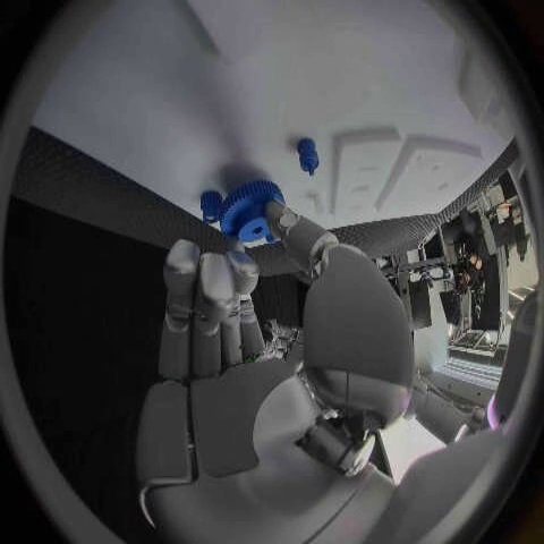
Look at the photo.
[request] What's the camera's distance to pixel <392, 200>? (in cm) Answer in JSON.
[reply] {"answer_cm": 14.9}
[request] Give a pixel on a small blue peg, and its distance along the optical axis in cm. Answer in JSON.
[reply] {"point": [306, 153], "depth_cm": 8.9}
